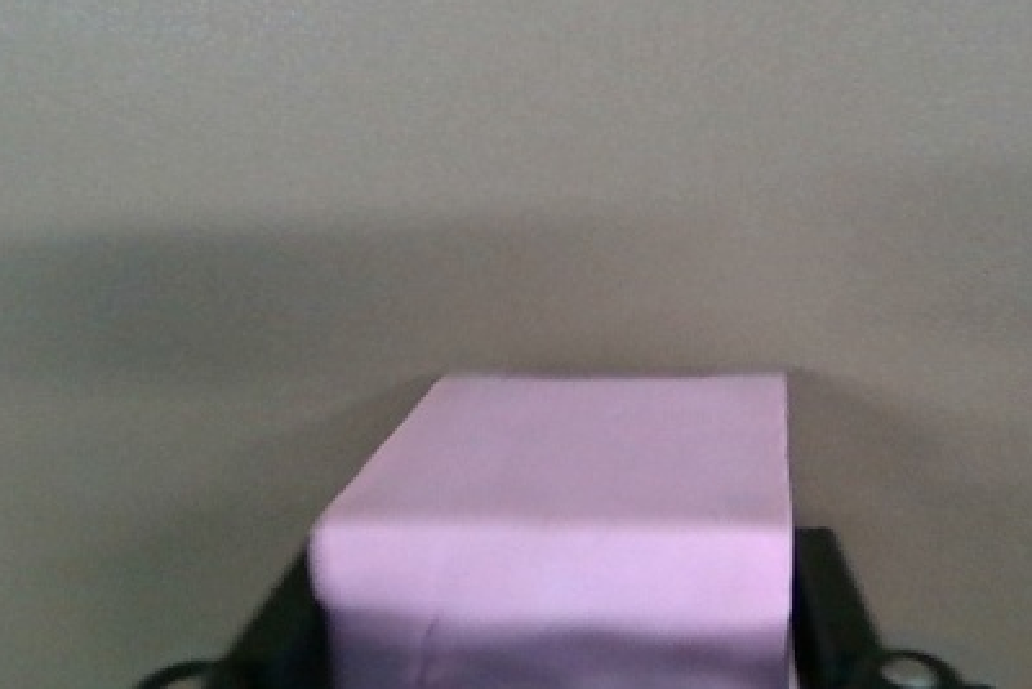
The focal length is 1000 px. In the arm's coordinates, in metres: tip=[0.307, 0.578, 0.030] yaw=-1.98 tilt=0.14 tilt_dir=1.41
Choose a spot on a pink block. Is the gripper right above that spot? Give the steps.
Pink block: at (555, 584)
Spot straight below the gripper: (575, 563)
Offset right in the image ≈ 0.004 m
Offset up in the image ≈ 0.015 m (measured parallel to the ground, though from here the point appears below the landing spot)
Image right, in the arm's axes = (cos(yaw), sin(yaw)) = (cos(-1.98), sin(-1.98)) = (-0.398, -0.917)
Image up, in the arm's axes = (-sin(yaw), cos(yaw)) = (0.917, -0.398)
Move = offset right · image right + offset up · image up = 0.004 · (-0.398, -0.917) + 0.015 · (0.917, -0.398) = (0.012, -0.010) m
Goal = tip + move = (0.307, 0.578) + (0.012, -0.010) = (0.319, 0.568) m
Distance to move = √(0.012² + (-0.010)²) = 0.016 m
Lined up (within 0.02 m)? 0.016 < 0.02, so yes
